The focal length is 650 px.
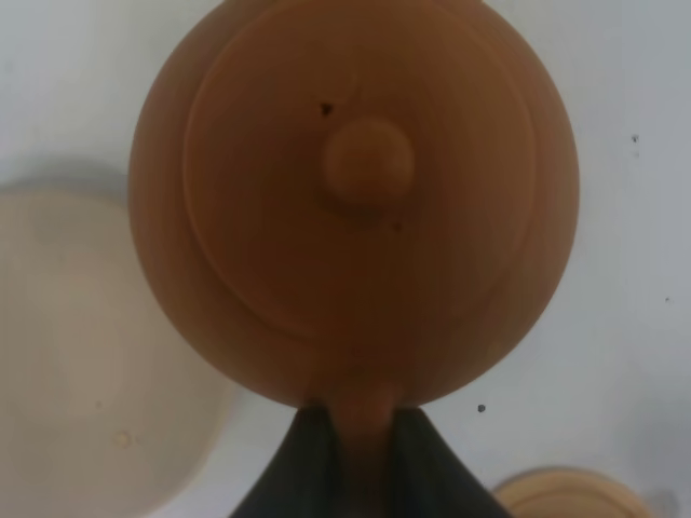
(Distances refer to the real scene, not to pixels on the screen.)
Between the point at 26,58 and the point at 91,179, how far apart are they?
0.041 m

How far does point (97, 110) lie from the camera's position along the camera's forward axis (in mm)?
202

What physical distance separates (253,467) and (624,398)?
0.392 feet

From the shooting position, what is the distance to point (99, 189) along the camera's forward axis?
8.05 inches

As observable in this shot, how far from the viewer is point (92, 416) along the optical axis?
0.678 ft

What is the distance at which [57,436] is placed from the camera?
0.207 metres

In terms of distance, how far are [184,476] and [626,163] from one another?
166mm

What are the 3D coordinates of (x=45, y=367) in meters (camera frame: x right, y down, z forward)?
(-0.092, 0.034, 0.205)

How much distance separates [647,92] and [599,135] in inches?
0.69

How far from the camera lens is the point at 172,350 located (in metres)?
0.203

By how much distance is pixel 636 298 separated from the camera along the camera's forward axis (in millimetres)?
200

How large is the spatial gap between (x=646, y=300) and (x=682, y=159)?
4.3 centimetres

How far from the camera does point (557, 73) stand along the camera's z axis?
193 mm

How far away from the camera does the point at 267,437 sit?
0.214 meters

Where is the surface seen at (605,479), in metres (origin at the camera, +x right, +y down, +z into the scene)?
(0.082, 0.069, 0.206)

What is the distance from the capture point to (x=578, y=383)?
0.205 m

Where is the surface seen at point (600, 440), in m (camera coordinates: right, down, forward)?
(0.081, 0.057, 0.207)

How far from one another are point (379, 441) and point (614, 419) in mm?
130
